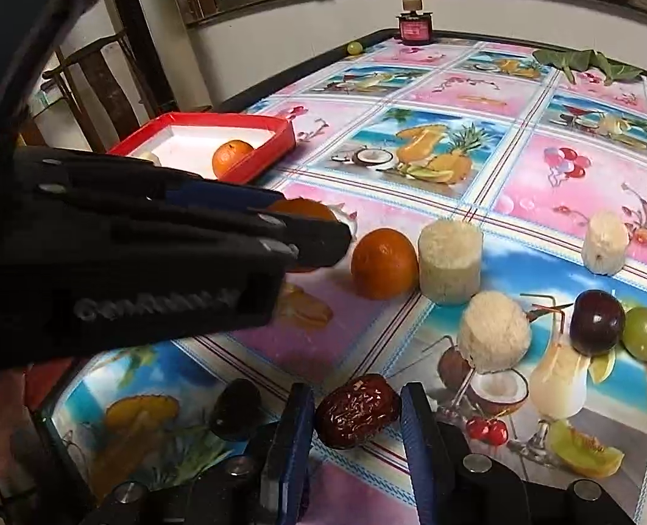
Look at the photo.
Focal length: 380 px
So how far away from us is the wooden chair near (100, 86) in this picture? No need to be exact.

The wooden chair near (100, 86) sits about 135 centimeters away.

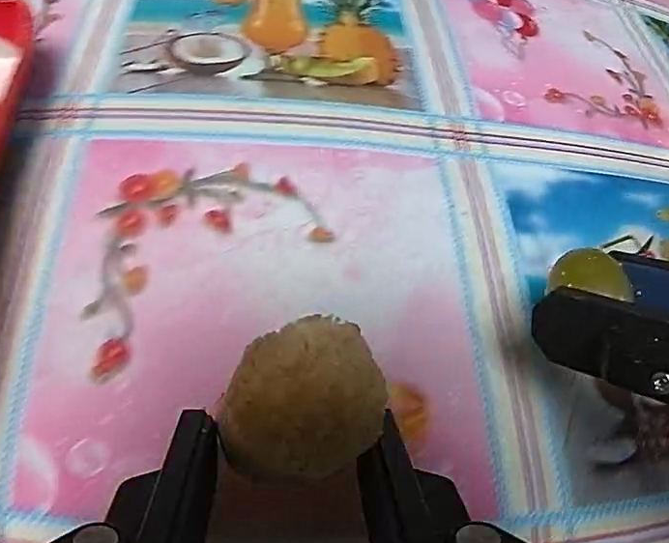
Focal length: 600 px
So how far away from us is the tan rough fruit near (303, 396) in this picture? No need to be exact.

The tan rough fruit near (303, 396) sits about 10 centimeters away.

